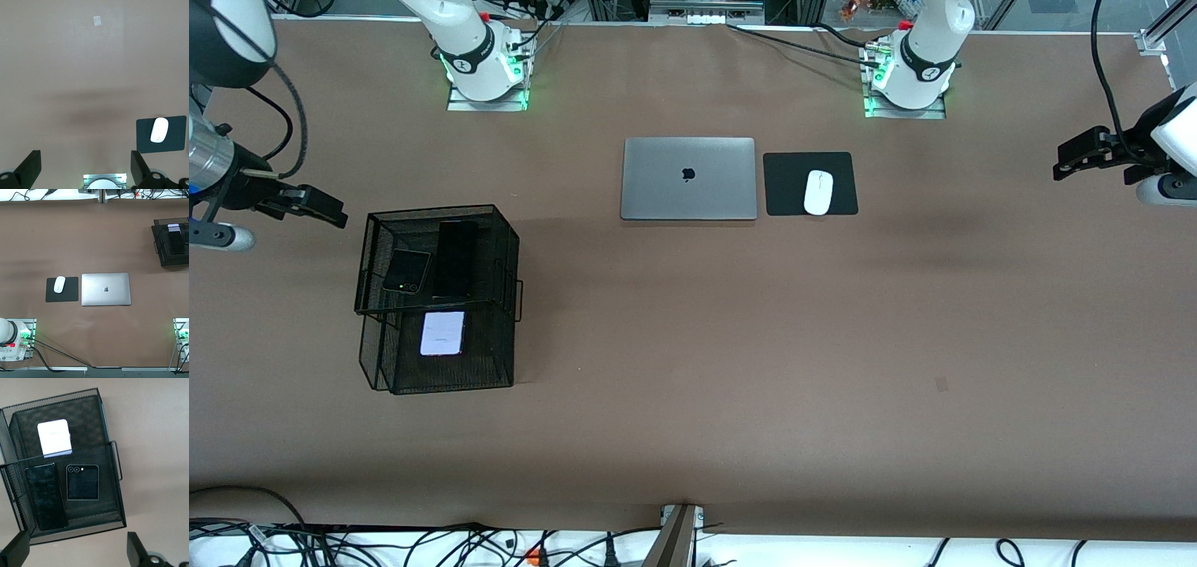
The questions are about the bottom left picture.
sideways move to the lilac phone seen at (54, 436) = Left: 7.5 cm.
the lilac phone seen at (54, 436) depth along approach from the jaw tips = 25.7 cm.
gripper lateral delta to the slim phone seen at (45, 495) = Left: 9.0 cm.
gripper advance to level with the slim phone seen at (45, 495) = 21.7 cm.
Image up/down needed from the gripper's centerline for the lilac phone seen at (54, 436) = Up.
